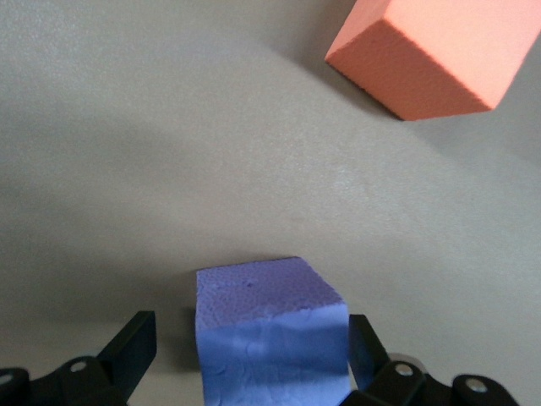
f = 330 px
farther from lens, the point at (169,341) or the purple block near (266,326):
The point at (169,341).
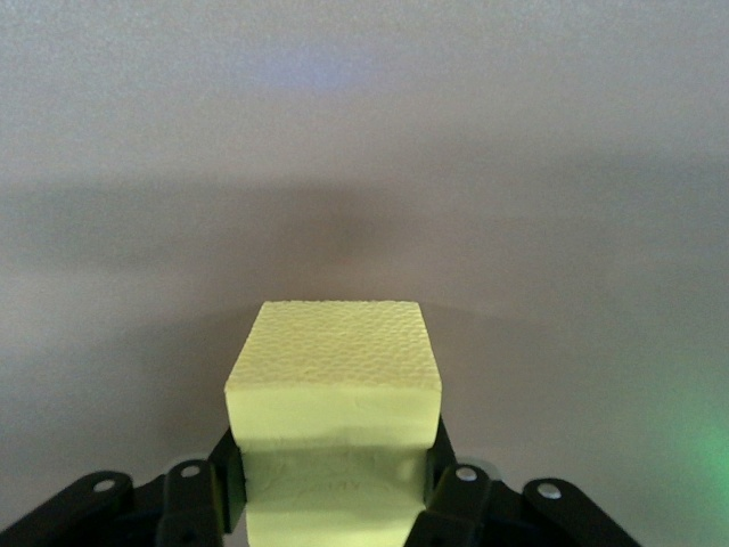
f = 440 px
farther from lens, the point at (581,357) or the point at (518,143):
The point at (581,357).
